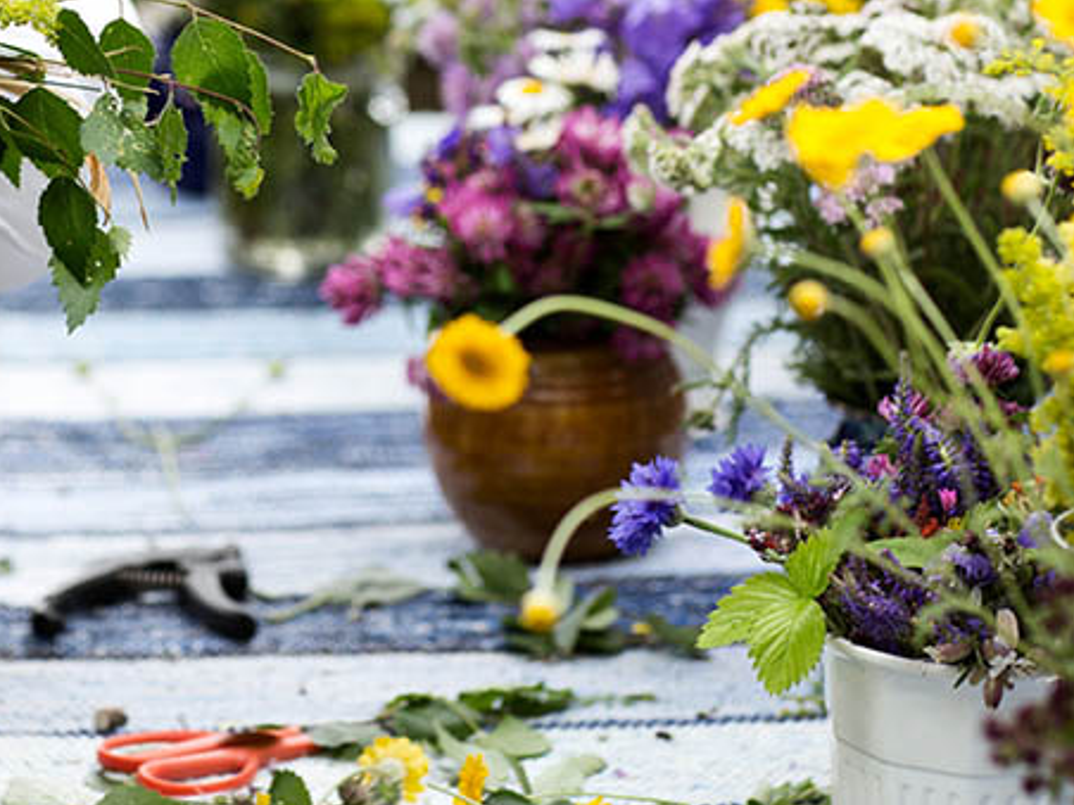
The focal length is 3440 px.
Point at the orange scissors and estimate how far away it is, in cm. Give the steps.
Position in the image: (200, 758)
Edges: (98, 763), (314, 751)
Span in the image = √((314 − 98)² + (763 − 751)²) = 216 px
Actual span ≈ 10.3 cm
Depth = focal length × actual span ÷ span in the image = 3440 × 10.3 ÷ 216 = 164.0 cm
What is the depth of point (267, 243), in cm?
277.1
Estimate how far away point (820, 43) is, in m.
1.705
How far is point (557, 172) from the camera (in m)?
1.962
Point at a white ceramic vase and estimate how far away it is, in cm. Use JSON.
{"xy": [920, 744], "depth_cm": 130.1}
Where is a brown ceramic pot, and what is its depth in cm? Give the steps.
Position in the image: (554, 447)
Edges: (447, 502), (676, 381)
Span in the image = √((676 − 447)² + (502 − 381)²) = 259 px
Actual span ≈ 14.4 cm
Depth = focal length × actual span ÷ span in the image = 3440 × 14.4 ÷ 259 = 191.3 cm
